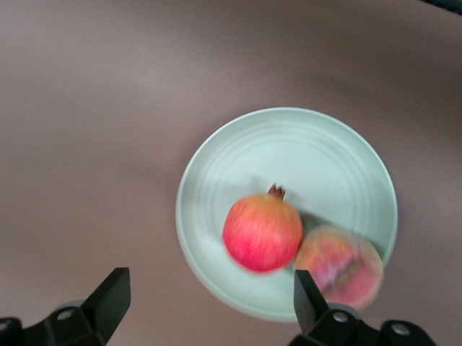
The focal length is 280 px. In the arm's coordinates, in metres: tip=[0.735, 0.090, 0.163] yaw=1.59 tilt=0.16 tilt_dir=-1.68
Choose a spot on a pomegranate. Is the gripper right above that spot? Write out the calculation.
Pomegranate: pixel (263, 232)
Spot straight below the gripper: (237, 227)
Gap right in the picture ≈ 0.024 m
Gap up in the picture ≈ -0.003 m
Picture right, in the arm's axes = (cos(yaw), sin(yaw)) = (cos(1.59), sin(1.59)) = (-0.019, 1.000)
Picture up, in the arm's axes = (-sin(yaw), cos(yaw)) = (-1.000, -0.019)
Move = gap right × picture right + gap up × picture up = 0.024 × (-0.019, 1.000) + (-0.003) × (-1.000, -0.019) = (0.003, 0.024) m
Goal = tip + move = (0.735, 0.090) + (0.003, 0.024) = (0.738, 0.114) m
Length of the move = √(0.003² + 0.024²) = 0.024 m
Lined up (within 0.02 m)? 0.024 ≥ 0.02, so no
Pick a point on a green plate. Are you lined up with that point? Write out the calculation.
Green plate: pixel (216, 166)
Spot straight below the gripper: (237, 227)
Gap right in the picture ≈ -0.029 m
Gap up in the picture ≈ 0.054 m
Picture right, in the arm's axes = (cos(yaw), sin(yaw)) = (cos(1.59), sin(1.59)) = (-0.019, 1.000)
Picture up, in the arm's axes = (-sin(yaw), cos(yaw)) = (-1.000, -0.019)
Move = gap right × picture right + gap up × picture up = -0.029 × (-0.019, 1.000) + 0.054 × (-1.000, -0.019) = (-0.053, -0.030) m
Goal = tip + move = (0.735, 0.090) + (-0.053, -0.030) = (0.682, 0.060) m
Length of the move = √((-0.053)² + (-0.030)²) = 0.061 m
Lined up (within 0.02 m)? 0.061 ≥ 0.02, so no
